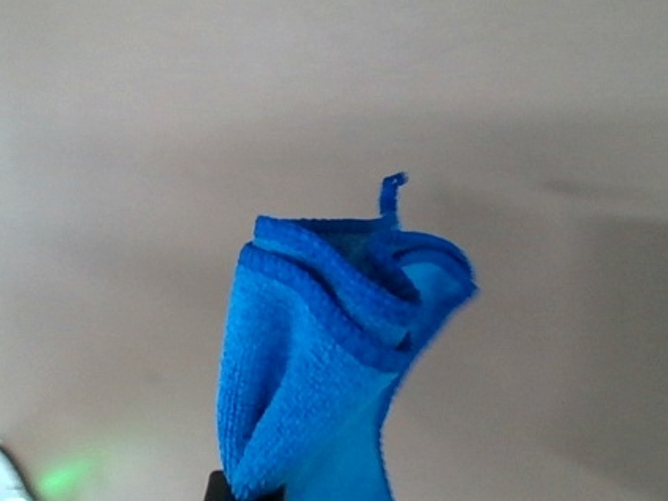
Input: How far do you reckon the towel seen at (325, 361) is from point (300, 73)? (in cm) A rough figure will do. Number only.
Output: 31
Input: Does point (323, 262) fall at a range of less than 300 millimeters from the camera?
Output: yes
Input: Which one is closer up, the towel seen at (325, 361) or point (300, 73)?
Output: towel seen at (325, 361)
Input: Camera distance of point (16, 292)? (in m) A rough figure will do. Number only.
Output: 0.72
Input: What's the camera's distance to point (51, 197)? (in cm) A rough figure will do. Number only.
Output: 62
